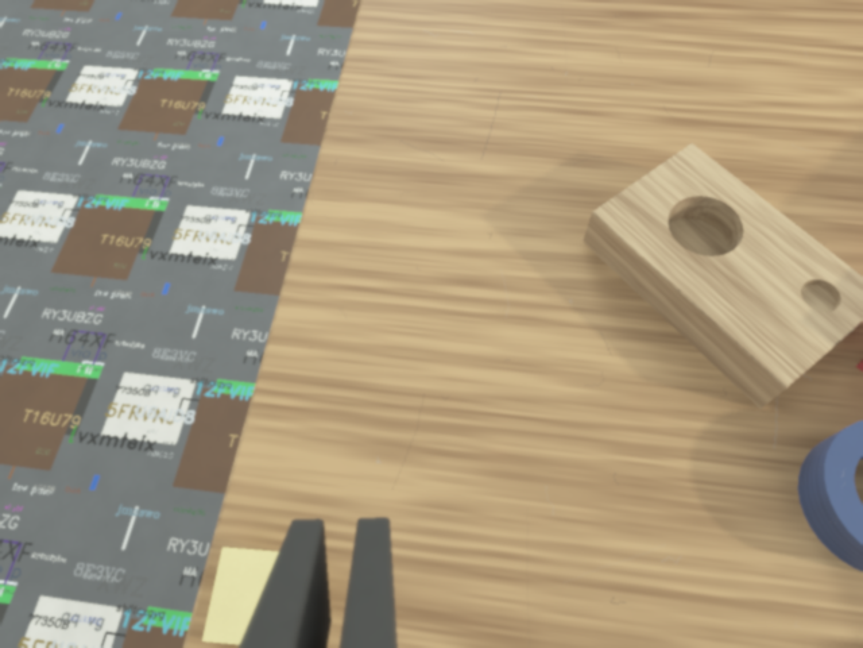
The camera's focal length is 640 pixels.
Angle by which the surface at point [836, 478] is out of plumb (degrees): 90
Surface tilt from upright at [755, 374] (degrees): 0
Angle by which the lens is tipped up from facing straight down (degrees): 27
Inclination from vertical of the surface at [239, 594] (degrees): 90
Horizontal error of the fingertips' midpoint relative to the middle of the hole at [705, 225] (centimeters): 19
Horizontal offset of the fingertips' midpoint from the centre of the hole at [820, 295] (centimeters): 19
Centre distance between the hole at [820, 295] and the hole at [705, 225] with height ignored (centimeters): 5
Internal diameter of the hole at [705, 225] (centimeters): 3
